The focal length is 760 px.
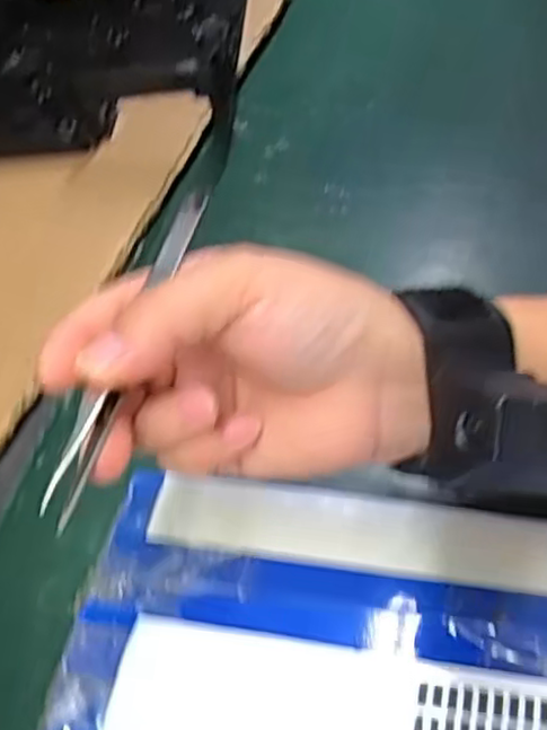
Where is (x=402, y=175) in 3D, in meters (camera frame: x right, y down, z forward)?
(0.076, -0.108, 0.459)

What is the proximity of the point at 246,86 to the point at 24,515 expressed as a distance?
0.319 meters

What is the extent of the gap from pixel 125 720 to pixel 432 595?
0.388ft

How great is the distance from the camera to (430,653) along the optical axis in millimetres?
258

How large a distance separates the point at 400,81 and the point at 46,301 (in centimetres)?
28.0

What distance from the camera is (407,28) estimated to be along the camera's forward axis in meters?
0.580

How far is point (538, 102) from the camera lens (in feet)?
1.627

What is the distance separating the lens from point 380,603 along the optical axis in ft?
0.897

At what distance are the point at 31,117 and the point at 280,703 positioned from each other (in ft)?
1.280

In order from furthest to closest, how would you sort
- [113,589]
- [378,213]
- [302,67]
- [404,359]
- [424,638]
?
[302,67] > [378,213] > [113,589] > [424,638] > [404,359]

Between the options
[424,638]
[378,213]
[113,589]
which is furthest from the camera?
[378,213]

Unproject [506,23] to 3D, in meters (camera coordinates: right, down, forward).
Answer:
(0.166, -0.237, 0.562)

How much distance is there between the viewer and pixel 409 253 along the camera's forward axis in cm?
41.4

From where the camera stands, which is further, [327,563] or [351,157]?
[351,157]

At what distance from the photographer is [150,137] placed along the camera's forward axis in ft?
1.568

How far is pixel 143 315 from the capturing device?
227 millimetres

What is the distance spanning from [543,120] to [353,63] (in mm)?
141

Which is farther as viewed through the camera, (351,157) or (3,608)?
(351,157)

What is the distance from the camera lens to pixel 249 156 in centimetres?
48.0

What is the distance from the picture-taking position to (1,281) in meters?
0.418

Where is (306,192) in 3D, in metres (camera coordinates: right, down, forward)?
(0.020, -0.096, 0.454)

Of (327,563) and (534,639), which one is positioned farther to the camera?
(327,563)

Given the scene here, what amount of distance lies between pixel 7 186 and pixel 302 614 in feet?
1.048
